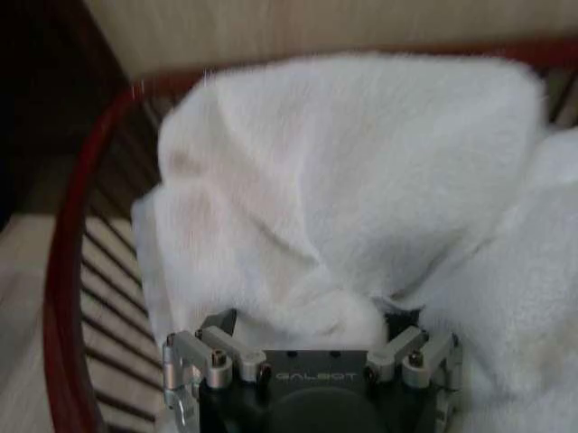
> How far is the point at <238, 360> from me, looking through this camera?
Around 12.7 cm
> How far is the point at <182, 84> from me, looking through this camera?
Around 24.7 cm
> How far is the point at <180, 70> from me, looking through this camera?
Around 25.2 cm
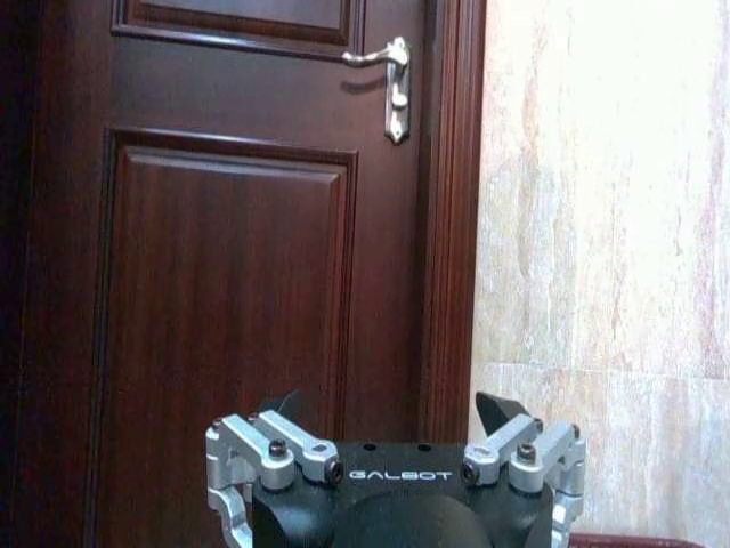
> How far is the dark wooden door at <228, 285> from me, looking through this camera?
Around 68.9 cm
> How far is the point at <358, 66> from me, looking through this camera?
Around 68.7 cm
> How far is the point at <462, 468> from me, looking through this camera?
Around 12.5 cm
